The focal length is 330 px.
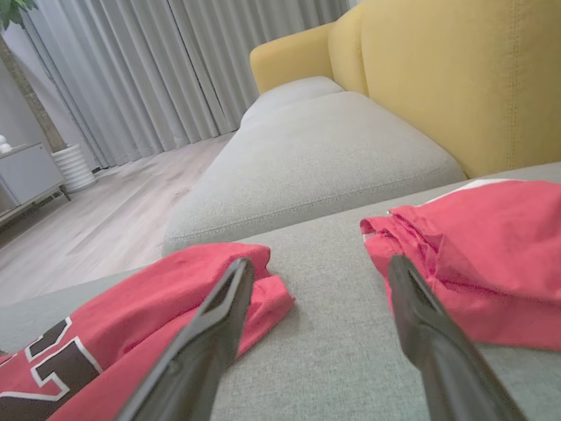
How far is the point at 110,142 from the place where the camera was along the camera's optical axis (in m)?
3.78

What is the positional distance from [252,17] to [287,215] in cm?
327.9

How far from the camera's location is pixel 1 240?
2.41 meters

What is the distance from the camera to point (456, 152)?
592 mm

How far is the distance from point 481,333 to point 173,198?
201.6cm

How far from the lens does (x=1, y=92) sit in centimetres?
293.9

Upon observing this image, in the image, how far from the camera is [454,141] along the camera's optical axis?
59.3 centimetres

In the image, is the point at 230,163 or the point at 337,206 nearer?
the point at 337,206

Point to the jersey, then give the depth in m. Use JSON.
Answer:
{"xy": [86, 350], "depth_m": 0.198}

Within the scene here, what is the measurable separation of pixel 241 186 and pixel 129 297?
16.40 inches

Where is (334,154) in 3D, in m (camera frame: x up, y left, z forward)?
(0.104, -0.101, 0.631)

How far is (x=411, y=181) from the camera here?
52.1 centimetres

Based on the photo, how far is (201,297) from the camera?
0.785ft

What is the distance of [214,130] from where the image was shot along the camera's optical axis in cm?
370.4

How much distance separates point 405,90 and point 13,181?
2.63 m

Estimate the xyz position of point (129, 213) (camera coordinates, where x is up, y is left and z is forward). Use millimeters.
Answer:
(-23, 869, 2044)

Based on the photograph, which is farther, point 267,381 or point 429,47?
point 429,47
